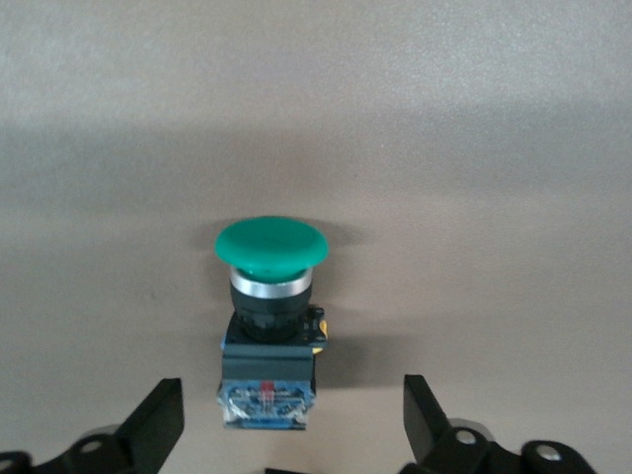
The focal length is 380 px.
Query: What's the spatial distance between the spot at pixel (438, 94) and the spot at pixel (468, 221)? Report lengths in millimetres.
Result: 50 mm
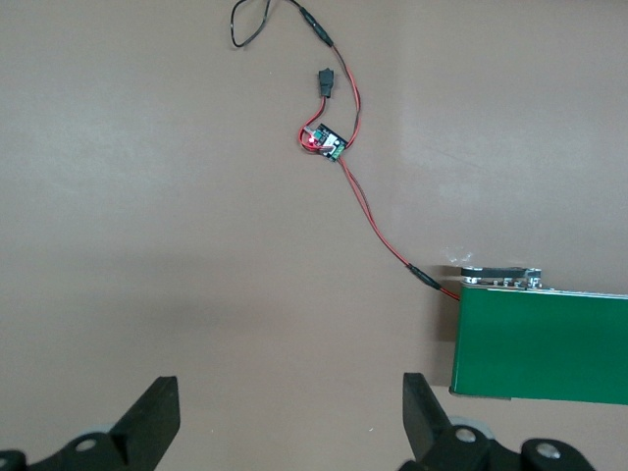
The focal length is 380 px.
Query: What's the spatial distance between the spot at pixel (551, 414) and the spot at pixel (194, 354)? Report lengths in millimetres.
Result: 569 mm
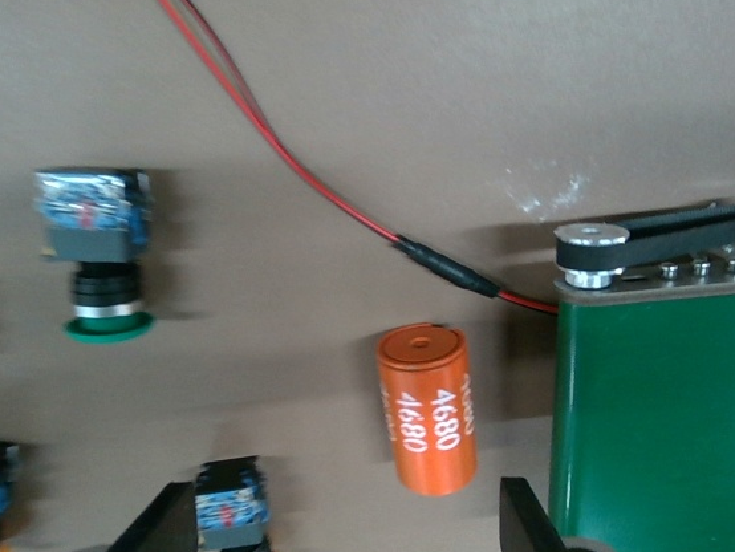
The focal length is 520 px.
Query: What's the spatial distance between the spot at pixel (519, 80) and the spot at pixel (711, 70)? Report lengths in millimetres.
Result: 93 mm
